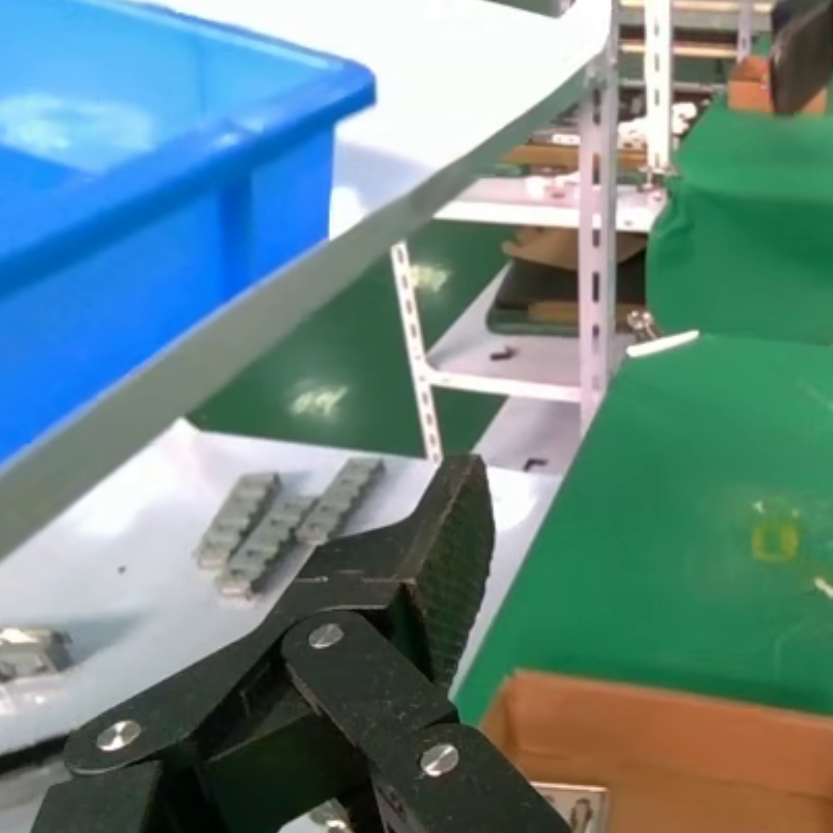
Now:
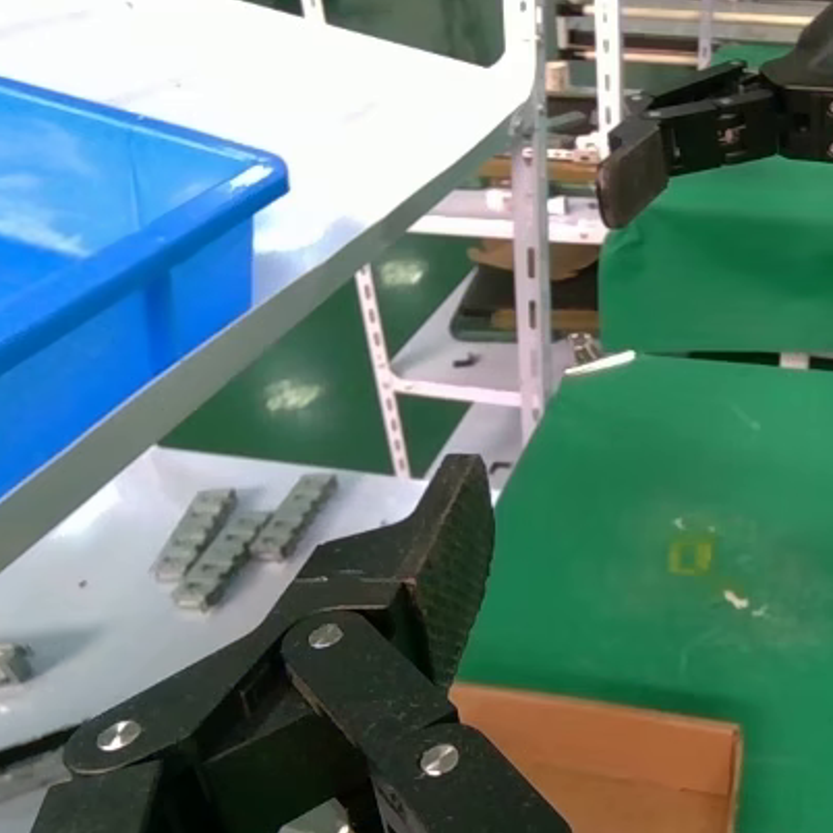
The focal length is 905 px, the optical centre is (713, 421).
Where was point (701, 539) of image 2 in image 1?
[785, 524]
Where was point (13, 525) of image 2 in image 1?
[69, 461]
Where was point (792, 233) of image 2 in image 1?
out of view
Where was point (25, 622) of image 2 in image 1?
[63, 608]
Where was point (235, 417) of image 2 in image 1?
[267, 412]
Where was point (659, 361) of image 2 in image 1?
[726, 341]
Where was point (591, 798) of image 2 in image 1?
[685, 801]
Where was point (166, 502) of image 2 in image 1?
[206, 486]
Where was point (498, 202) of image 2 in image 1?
[539, 190]
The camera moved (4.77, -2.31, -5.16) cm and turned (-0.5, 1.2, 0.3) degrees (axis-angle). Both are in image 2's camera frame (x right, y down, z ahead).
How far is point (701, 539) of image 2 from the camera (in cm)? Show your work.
In image 1: (785, 524)
Lens distortion: small
With the camera's turn undone = (785, 524) rotated by (0.5, -1.2, -0.3) degrees = (766, 516)
Disparity in x = 766 − 701 = 65 px
Pixels from centre = 766 − 713 = 53 px
Depth = (focal length × move right − pixels from centre × move ahead) / disparity = (905 × 4.77 − 53 × (-5.16)) / 65 = (4316.85 − (-273.48)) / 65 = 4590.33 / 65 = 70.6 cm
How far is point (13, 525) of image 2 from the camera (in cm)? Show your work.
In image 1: (69, 461)
Lens distortion: too large to triangulate
Depth by eye ≈ 28.0 cm
